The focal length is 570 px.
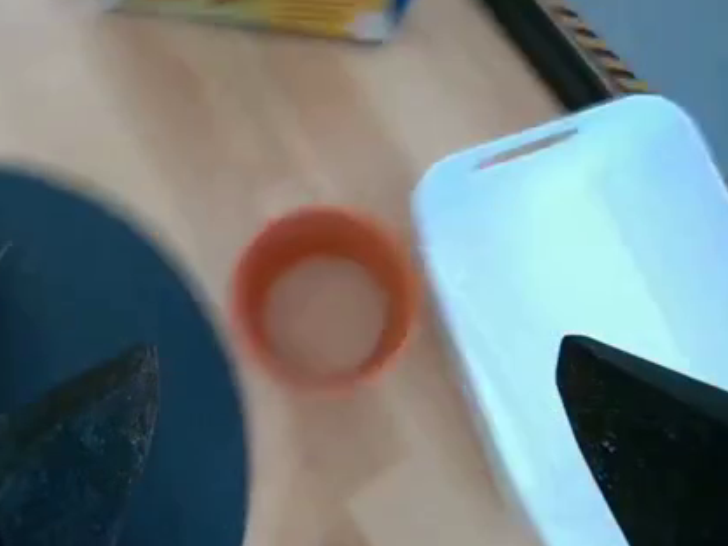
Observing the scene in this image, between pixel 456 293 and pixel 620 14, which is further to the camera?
pixel 620 14

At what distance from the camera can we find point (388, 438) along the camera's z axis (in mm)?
327

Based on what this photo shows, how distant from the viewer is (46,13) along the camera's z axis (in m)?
0.365

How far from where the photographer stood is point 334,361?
33.3cm

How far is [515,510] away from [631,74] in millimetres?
272

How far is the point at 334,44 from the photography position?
1.229 ft

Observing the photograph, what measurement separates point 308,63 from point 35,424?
341 millimetres

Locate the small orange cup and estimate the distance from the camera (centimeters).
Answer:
[325, 299], 34.0 centimeters

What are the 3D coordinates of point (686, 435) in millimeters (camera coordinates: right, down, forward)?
(43, 22, 81)

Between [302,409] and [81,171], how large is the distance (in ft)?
0.669

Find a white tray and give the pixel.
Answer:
(613, 281)

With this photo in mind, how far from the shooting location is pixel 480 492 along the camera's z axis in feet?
1.068

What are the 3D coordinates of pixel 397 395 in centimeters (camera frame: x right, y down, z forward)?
(1.8, 7.1, 33.2)

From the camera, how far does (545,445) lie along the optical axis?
332 millimetres

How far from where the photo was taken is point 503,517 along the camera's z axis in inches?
12.76

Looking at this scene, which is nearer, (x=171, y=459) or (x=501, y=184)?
(x=171, y=459)

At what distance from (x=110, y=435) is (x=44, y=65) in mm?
363

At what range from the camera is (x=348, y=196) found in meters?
0.354
